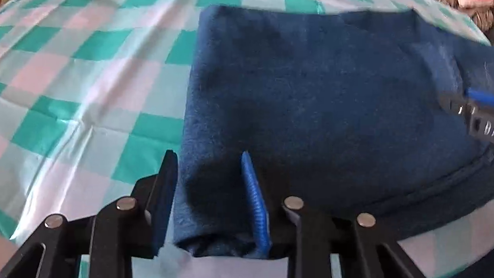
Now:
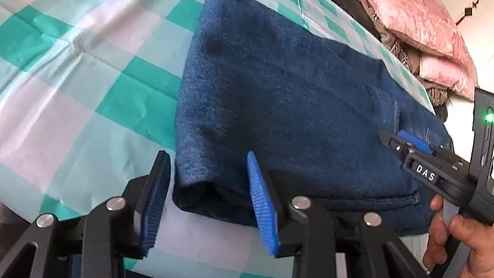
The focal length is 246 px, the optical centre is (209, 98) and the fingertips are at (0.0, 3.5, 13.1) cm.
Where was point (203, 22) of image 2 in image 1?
[196, 54]
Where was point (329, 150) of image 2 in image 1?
[370, 144]
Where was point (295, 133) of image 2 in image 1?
[322, 141]
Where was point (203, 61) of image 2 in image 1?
[199, 101]
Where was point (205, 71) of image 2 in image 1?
[201, 112]
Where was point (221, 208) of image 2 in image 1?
[239, 245]
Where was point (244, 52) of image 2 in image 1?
[244, 71]
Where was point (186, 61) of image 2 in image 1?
[186, 104]
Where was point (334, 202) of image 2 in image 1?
[386, 203]
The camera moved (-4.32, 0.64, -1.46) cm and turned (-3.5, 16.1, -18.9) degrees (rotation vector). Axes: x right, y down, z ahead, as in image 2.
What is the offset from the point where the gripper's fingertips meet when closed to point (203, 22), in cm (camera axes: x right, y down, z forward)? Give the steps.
In image 1: (196, 54)
Lens distortion: small
With the camera's turn undone = (196, 54) rotated by (3.5, -16.1, 18.9) degrees = (143, 22)
Parallax in x = 143 - 203 = -60 px
Pixels from centre = 143 - 209 = -66 px
Depth = (focal length * move right - pixels from centre * move ahead) / parallax = (246 * (-4.32) - (-66) * (-1.46)) / (-60) = (-1062.72 - 96.36) / (-60) = -1159.08 / (-60) = 19.3 cm
Right of the camera ~ -0.6 cm
Down from the camera ~ -6.2 cm
From the fingertips = (right, down, depth) - fingertips = (-0.6, -6.2, 19.3) - (0.0, 3.5, 13.1) = (-0.6, -9.7, 6.2) cm
Between the fingers? no
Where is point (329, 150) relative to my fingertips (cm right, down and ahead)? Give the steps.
In image 1: (370, 144)
Lens distortion: too large to triangulate
Depth by eye ~ 17.7 cm
Right of the camera ~ 9.6 cm
Down from the camera ~ 4.2 cm
From the fingertips = (right, down, depth) - fingertips = (9.6, 4.2, 17.7) - (0.0, 3.5, 13.1) = (9.6, 0.7, 4.6) cm
Between the fingers? no
